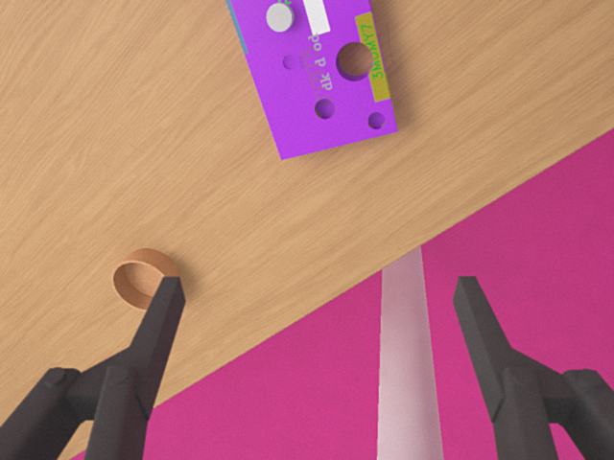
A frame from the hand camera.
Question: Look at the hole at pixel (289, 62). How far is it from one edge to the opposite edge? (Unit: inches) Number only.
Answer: 0.4

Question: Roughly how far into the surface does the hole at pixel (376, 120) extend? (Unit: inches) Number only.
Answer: 0.3

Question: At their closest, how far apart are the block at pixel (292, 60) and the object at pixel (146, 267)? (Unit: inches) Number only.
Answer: 7.1

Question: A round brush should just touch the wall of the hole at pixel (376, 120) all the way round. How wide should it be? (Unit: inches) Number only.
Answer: 0.6

